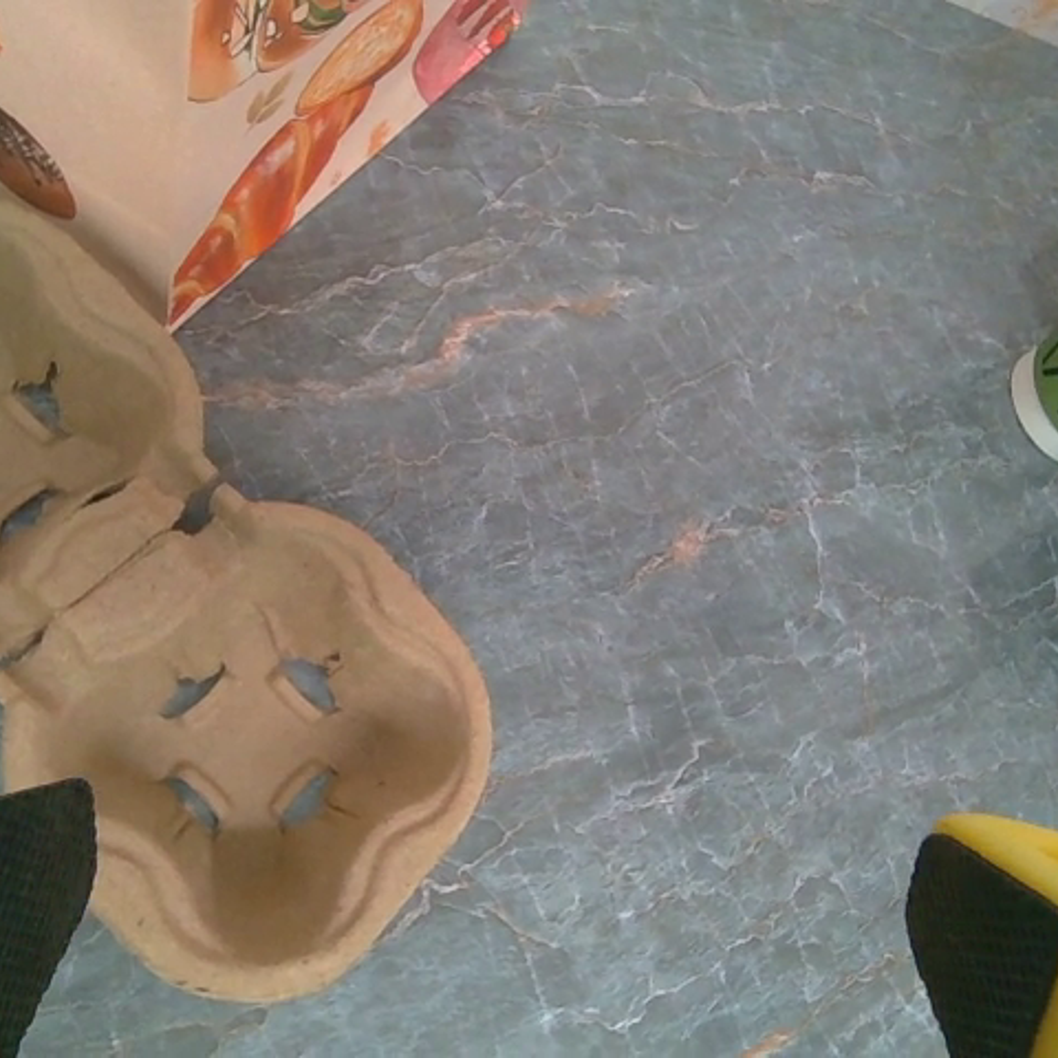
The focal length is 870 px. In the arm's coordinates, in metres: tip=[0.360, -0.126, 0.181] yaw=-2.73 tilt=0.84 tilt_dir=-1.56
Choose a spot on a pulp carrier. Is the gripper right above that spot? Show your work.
Pulp carrier: pixel (223, 728)
Spot straight below the gripper: (257, 825)
Gap right in the image ≈ -0.010 m
Gap up in the image ≈ 0.026 m
Image right, in the arm's axes = (cos(yaw), sin(yaw)) = (cos(-2.73), sin(-2.73)) = (-0.916, -0.400)
Image up, in the arm's axes = (-sin(yaw), cos(yaw)) = (0.400, -0.916)
Move = gap right × image right + gap up × image up = -0.010 × (-0.916, -0.400) + 0.026 × (0.400, -0.916) = (0.020, -0.020) m
Target = tip + move = (0.360, -0.126) + (0.020, -0.020) = (0.380, -0.146) m
Length of the move = √(0.020² + (-0.020)²) = 0.028 m
Lined up (within 0.02 m)? 0.028 ≥ 0.02, so no
